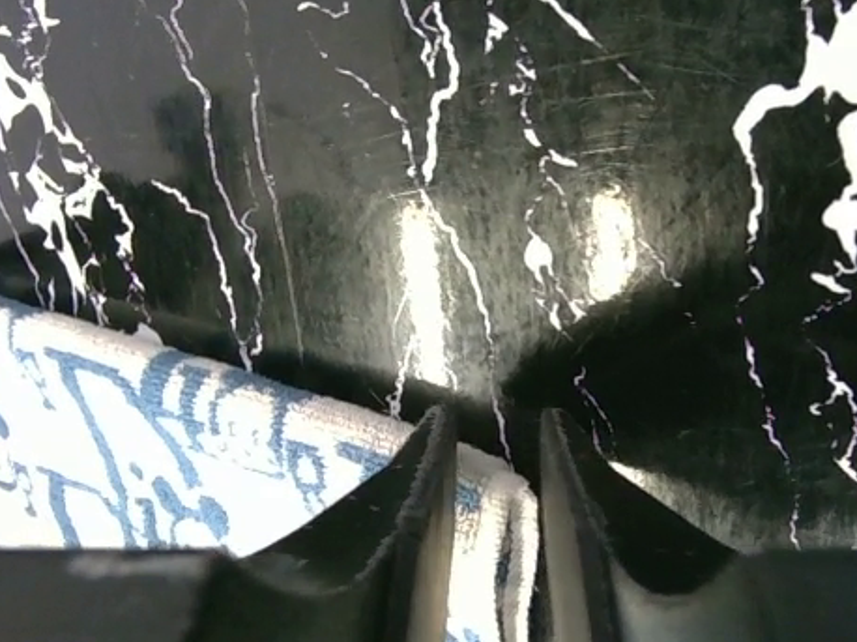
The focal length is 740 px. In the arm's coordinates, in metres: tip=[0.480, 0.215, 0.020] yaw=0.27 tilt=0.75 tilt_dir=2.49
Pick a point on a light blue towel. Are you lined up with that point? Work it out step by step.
Light blue towel: at (90, 435)
Going straight down, the gripper lands at: (517, 411)
Gap right in the image ≈ -0.144 m
Gap up in the image ≈ -0.032 m
Image right, in the arm's axes = (cos(yaw), sin(yaw)) = (cos(0.27), sin(0.27)) = (0.964, 0.267)
Image up, in the arm's axes = (-sin(yaw), cos(yaw)) = (-0.267, 0.964)
Move = gap right · image right + gap up · image up = -0.144 · (0.964, 0.267) + (-0.032) · (-0.267, 0.964) = (-0.130, -0.069) m
Goal = tip + move = (0.480, 0.215) + (-0.130, -0.069) = (0.350, 0.146) m
Length of the move = √((-0.130)² + (-0.069)²) = 0.147 m
Lined up (within 0.02 m)? 0.147 ≥ 0.02, so no
